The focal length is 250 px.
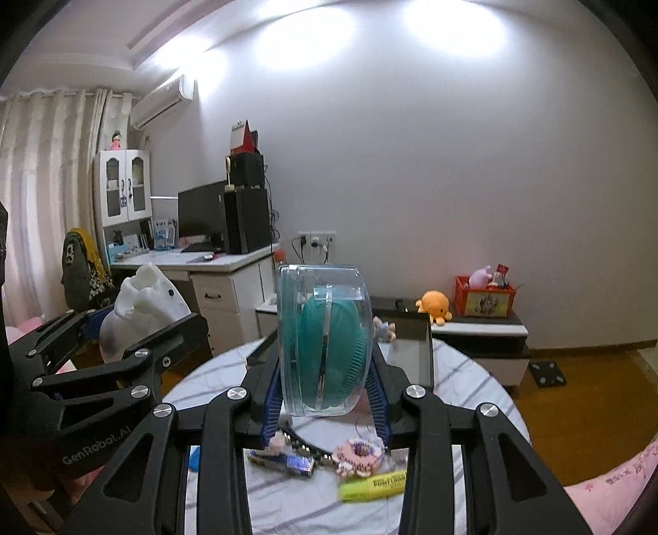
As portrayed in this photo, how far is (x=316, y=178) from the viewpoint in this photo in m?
1.427

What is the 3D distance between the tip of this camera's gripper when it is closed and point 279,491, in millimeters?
208

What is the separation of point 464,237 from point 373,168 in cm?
64.2

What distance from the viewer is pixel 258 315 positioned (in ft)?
4.536

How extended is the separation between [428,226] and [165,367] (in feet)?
4.686

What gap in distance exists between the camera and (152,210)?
2.010 meters

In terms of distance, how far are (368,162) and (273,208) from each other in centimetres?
66.6

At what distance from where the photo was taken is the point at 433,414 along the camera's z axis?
62 mm

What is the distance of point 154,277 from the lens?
0.119 meters

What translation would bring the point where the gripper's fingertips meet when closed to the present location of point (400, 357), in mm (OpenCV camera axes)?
(139, 99, 302)

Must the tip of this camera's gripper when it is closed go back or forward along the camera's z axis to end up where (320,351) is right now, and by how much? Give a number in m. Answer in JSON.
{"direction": "back", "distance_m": 0.043}

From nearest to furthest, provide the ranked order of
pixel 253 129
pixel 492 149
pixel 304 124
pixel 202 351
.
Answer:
1. pixel 492 149
2. pixel 304 124
3. pixel 253 129
4. pixel 202 351

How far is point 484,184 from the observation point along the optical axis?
112.7 centimetres

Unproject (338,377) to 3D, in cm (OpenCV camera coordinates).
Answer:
(0.6, 3.5, 8.8)

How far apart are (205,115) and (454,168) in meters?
1.822

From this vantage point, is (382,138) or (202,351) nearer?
(382,138)

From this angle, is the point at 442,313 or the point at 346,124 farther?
the point at 346,124

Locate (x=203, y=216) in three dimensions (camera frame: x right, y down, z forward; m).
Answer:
(-0.835, -0.456, 1.583)

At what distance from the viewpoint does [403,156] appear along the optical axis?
48.51 inches

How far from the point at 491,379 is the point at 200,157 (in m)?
2.143

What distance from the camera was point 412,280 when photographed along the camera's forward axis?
4.701 feet

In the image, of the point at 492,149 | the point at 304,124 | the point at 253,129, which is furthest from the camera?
the point at 253,129

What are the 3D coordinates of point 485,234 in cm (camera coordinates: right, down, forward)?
(91.6, -27.2, 121.1)

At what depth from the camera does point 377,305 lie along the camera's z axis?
1394 mm

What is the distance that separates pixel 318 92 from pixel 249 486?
1.735 meters

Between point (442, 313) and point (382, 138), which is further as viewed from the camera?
point (382, 138)

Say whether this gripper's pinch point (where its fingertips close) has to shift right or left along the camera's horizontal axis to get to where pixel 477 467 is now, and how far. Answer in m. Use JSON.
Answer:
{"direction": "right", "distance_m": 0.041}
